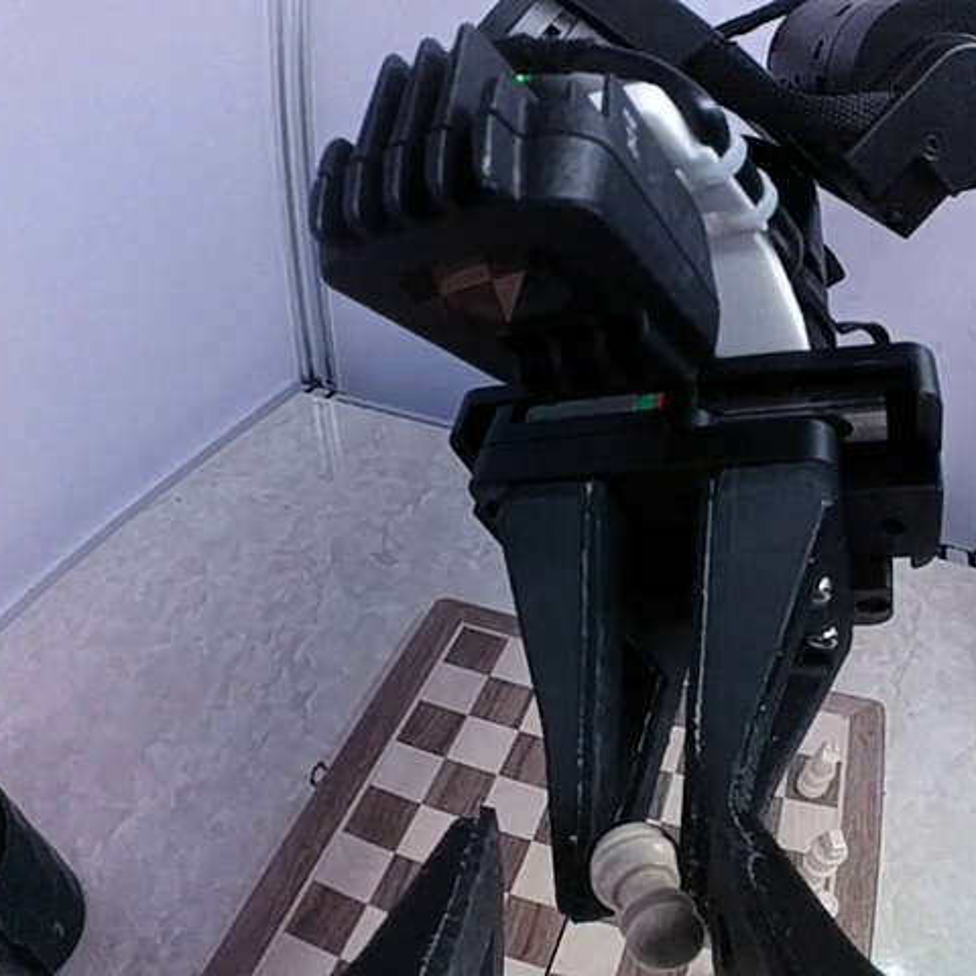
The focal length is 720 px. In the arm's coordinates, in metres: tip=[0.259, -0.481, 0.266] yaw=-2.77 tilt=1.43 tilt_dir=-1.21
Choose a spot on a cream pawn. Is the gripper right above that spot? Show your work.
Cream pawn: at (655, 895)
Going straight down, the gripper lands at: (601, 879)
Error right in the picture ~ 0.008 m
Error up in the picture ~ -0.005 m
Picture right, in the arm's axes = (cos(yaw), sin(yaw)) = (cos(-2.77), sin(-2.77)) = (-0.932, -0.363)
Picture up, in the arm's axes = (-sin(yaw), cos(yaw)) = (0.363, -0.932)
Move = error right * picture right + error up * picture up = 0.008 * (-0.932, -0.363) + (-0.005) * (0.363, -0.932) = (-0.009, 0.002) m
Target = tip + move = (0.259, -0.481) + (-0.009, 0.002) = (0.250, -0.479) m
Distance to move = sqrt((-0.009)**2 + 0.002**2) = 0.009 m
Lined up (within 0.02 m)? 0.009 < 0.02, so yes
